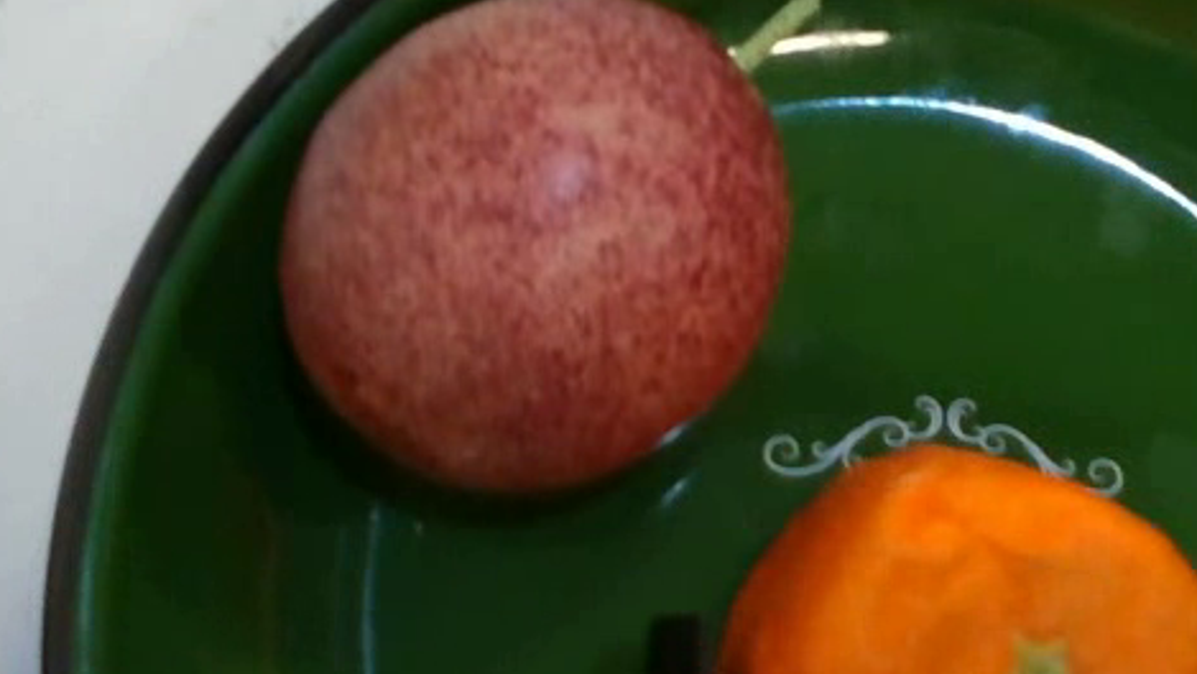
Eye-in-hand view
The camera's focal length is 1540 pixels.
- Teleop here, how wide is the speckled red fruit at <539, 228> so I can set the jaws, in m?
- 0.066 m.
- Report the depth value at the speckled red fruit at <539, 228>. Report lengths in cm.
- 17.4 cm.
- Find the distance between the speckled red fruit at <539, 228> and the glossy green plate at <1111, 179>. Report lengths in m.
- 0.107 m.
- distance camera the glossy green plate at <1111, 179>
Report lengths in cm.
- 24.1 cm.
